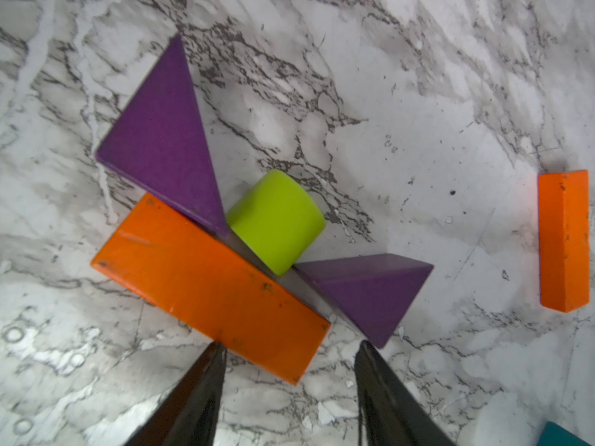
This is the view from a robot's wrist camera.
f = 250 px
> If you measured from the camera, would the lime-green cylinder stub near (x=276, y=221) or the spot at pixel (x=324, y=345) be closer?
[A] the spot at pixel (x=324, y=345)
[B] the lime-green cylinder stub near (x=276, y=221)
[B]
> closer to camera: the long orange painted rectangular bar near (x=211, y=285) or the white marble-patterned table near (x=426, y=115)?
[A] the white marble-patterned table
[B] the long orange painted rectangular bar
[B]
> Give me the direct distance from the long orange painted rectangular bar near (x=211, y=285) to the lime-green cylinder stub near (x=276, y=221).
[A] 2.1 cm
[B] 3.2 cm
[B]
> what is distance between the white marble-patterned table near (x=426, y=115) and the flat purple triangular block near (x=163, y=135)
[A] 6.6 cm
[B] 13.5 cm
[B]
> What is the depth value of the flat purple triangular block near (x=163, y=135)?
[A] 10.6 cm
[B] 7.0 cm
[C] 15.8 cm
[B]
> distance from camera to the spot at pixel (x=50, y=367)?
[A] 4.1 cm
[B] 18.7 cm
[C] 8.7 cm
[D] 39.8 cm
[C]
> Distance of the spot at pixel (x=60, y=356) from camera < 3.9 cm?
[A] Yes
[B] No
[B]
